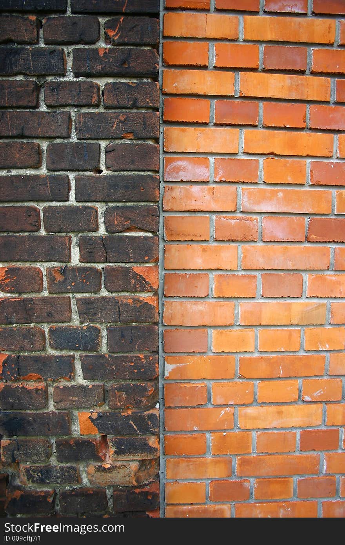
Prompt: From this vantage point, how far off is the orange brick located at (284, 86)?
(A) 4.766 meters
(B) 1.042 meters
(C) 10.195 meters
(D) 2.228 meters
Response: (B)

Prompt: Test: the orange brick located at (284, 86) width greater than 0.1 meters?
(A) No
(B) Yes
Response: (B)

